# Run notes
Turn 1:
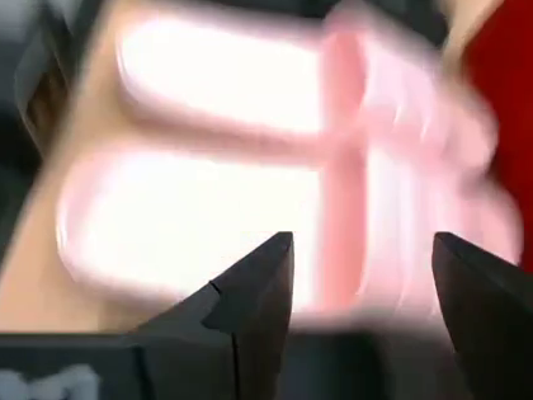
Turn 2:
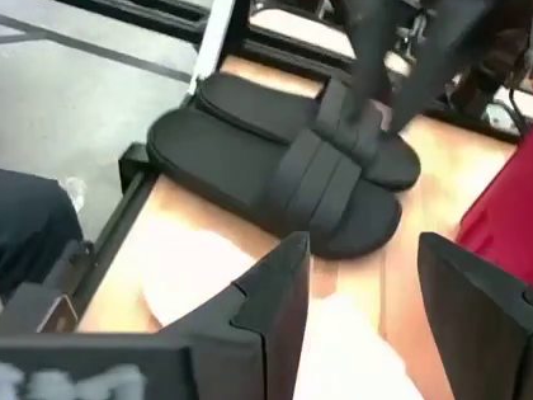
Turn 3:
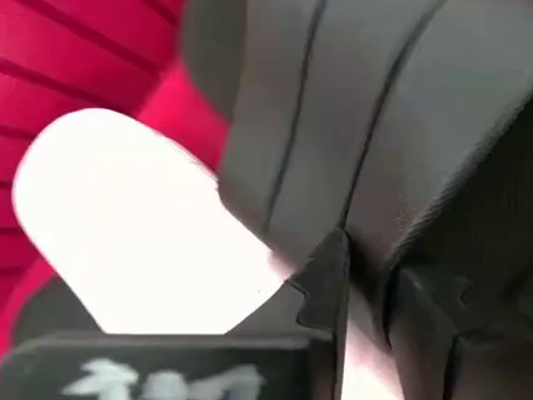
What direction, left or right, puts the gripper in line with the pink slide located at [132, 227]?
left
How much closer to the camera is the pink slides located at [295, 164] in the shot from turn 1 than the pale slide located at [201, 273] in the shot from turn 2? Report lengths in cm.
7.4
